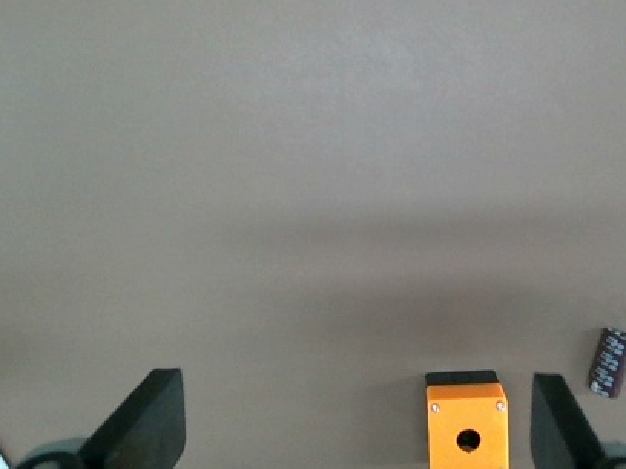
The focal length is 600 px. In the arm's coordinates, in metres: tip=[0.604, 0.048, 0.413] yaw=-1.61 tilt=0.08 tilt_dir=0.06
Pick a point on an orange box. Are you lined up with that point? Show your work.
Orange box: at (465, 400)
Spot straight below the gripper: (391, 216)
Error right in the image ≈ 0.065 m
Error up in the image ≈ -0.163 m
Image right, in the arm's axes = (cos(yaw), sin(yaw)) = (cos(-1.61), sin(-1.61)) = (-0.039, -0.999)
Image up, in the arm's axes = (-sin(yaw), cos(yaw)) = (0.999, -0.039)
Move = error right × image right + error up × image up = 0.065 × (-0.039, -0.999) + (-0.163) × (0.999, -0.039) = (-0.165, -0.059) m
New position = tip + move = (0.604, 0.048) + (-0.165, -0.059) = (0.439, -0.011) m
Distance to move = √((-0.165)² + (-0.059)²) = 0.175 m
Lined up (within 0.02 m)? 0.175 ≥ 0.02, so no
